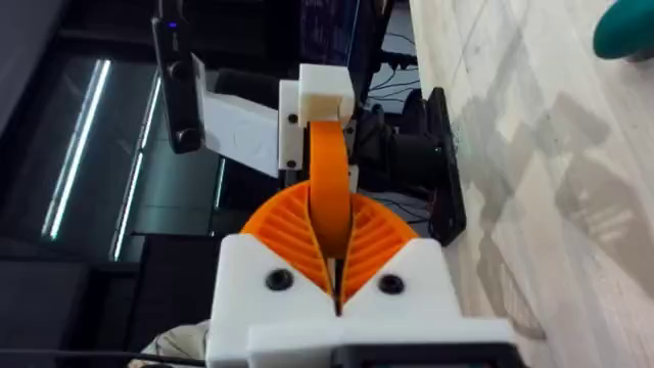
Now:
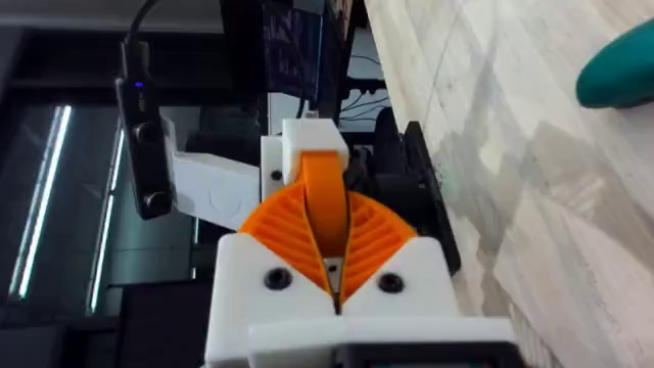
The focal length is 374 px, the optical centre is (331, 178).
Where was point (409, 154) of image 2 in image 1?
[429, 120]
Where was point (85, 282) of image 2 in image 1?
[111, 232]
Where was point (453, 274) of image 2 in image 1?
[457, 237]
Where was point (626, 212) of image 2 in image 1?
[628, 166]
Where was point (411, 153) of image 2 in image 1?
[432, 119]
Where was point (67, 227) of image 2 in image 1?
[99, 177]
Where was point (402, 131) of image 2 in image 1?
[425, 97]
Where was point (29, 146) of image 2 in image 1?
[68, 97]
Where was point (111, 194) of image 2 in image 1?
[141, 152]
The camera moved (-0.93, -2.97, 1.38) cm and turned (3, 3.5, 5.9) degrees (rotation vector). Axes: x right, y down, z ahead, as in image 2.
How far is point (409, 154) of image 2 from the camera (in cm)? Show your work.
Match in image 1: (429, 120)
Lens distortion: small
Without the rotation = (429, 120) rotated by (-3, -3.5, -5.9) degrees = (399, 132)
Parallax in y = 132 - 154 = -22 px
Pixels from centre = 132 - 178 = -46 px
Depth = (focal length · move down - pixels from centre · move ahead) / parallax = (374 · (-2.97) - (-46) · 1.38) / (-22) = (-1110.78 - (-63.48)) / (-22) = -1047.3 / (-22) = 47.6 cm
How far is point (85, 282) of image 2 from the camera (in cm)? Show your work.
Match in image 1: (111, 232)
Lens distortion: small
Without the rotation = (111, 232) rotated by (-3, -3.5, -5.9) degrees = (85, 279)
Parallax in y = 279 - 282 = -3 px, too small to triangulate
Depth by eye ≈ 281.1 cm
